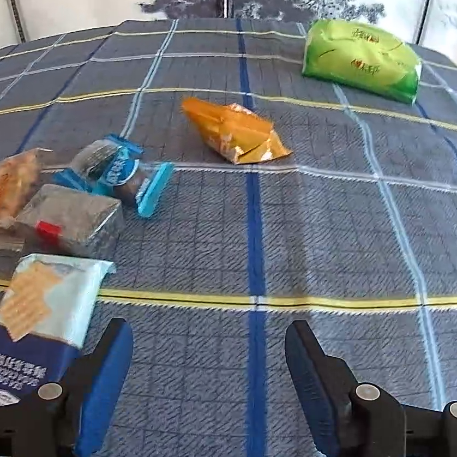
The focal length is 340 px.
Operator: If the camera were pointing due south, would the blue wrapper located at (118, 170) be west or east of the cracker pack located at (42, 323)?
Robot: west
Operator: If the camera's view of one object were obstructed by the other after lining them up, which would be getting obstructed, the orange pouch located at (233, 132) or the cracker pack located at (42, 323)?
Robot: the orange pouch
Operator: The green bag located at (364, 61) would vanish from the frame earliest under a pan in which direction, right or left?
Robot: left
